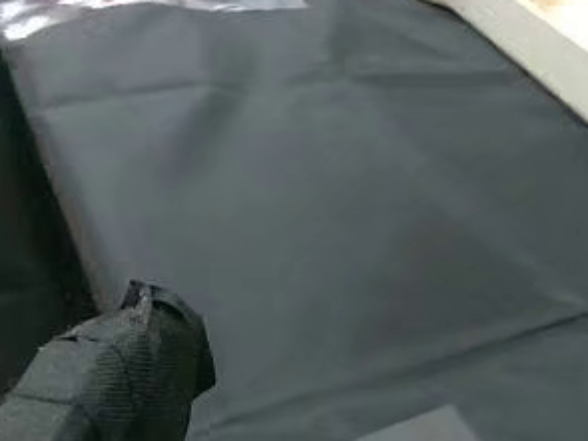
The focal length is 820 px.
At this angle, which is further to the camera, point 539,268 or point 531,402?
point 539,268

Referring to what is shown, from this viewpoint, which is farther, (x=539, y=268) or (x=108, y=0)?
(x=108, y=0)

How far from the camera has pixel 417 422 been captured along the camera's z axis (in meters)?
0.211

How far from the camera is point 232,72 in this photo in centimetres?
39.2

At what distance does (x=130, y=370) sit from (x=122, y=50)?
0.336 metres

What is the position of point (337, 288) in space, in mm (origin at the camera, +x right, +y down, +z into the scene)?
(15, 21, 259)

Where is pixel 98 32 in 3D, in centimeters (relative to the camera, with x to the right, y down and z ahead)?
(-9.4, -9.3, 41.6)

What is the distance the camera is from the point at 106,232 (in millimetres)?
286

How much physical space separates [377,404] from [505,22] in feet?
1.026

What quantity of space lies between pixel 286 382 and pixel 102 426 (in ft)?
0.489

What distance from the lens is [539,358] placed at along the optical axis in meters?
0.235

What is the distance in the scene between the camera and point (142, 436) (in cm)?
8.5

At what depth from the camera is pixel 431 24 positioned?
0.484 m

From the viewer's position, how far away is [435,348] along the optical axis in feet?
0.778

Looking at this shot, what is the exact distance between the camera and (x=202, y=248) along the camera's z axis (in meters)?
0.273

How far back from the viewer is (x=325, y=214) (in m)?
0.296

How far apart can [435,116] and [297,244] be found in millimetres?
131

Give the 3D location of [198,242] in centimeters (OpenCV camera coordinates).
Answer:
(-3.1, 0.7, 27.6)

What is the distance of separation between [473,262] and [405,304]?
0.036m

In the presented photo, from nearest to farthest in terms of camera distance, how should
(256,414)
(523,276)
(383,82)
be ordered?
(256,414)
(523,276)
(383,82)

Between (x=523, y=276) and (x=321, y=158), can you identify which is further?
(x=321, y=158)

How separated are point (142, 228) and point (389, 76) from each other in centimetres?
17.8

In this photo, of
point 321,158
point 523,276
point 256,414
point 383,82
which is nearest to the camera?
point 256,414
